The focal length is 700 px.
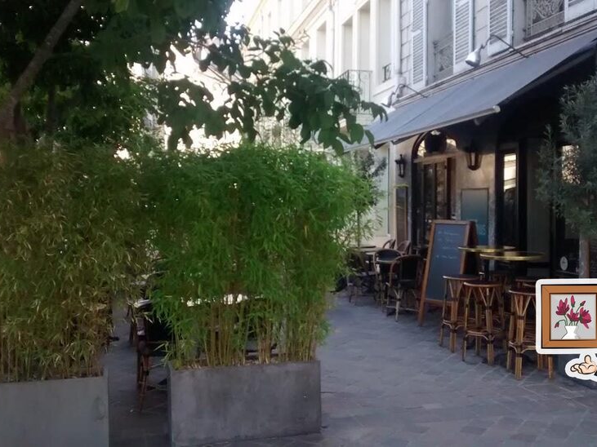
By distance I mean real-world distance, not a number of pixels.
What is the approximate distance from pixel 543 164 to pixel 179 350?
396 centimetres

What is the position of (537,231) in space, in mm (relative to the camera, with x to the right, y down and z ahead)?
(3342, 108, 9661)

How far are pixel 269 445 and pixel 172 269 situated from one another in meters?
1.40

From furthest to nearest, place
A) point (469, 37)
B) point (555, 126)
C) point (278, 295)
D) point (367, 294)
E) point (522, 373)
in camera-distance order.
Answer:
1. point (367, 294)
2. point (469, 37)
3. point (555, 126)
4. point (522, 373)
5. point (278, 295)

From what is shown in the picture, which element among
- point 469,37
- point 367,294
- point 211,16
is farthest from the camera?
point 367,294

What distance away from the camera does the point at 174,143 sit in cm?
479

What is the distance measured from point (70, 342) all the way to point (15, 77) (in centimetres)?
229

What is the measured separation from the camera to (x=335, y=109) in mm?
4520

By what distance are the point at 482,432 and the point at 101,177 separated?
10.5ft

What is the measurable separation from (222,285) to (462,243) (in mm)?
4760

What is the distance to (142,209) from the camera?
4669mm

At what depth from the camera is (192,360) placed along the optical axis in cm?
491

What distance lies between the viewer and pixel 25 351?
177 inches

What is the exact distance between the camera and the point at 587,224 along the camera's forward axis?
6032 mm

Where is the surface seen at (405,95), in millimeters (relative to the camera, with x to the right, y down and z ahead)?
(2039, -2435, 13220)

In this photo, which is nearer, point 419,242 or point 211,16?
point 211,16

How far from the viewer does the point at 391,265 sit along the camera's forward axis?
986cm

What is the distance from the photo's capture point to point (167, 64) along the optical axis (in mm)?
5003

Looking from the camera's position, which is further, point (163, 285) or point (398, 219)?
point (398, 219)

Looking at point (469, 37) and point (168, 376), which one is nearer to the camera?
point (168, 376)

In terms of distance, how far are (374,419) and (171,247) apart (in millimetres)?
2103

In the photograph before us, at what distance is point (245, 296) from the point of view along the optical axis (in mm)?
4909

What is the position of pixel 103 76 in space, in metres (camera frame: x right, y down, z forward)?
(-1.52, -1.15, 5.46)
